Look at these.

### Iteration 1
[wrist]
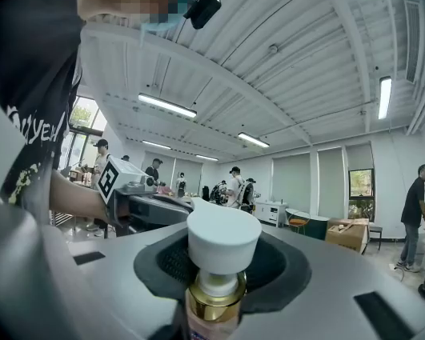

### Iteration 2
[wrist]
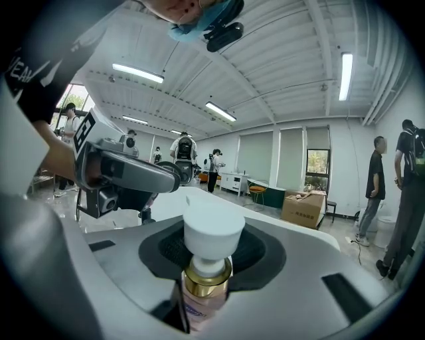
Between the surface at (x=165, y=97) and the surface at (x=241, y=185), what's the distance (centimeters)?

415 cm

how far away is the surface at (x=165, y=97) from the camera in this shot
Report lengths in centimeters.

272 cm

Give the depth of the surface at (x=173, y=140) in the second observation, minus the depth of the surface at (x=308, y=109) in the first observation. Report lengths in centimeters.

368 cm

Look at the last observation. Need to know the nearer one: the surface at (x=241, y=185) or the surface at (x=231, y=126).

the surface at (x=241, y=185)

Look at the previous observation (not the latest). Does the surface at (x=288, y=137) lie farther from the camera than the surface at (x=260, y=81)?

yes

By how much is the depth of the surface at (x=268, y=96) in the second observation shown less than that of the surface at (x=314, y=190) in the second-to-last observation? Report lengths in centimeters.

81 cm

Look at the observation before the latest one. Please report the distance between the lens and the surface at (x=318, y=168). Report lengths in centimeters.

312 cm

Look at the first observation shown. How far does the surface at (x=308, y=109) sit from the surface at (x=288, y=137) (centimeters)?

161 cm

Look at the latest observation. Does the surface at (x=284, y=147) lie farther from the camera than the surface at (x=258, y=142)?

no

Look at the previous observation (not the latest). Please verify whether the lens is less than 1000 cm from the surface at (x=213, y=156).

yes

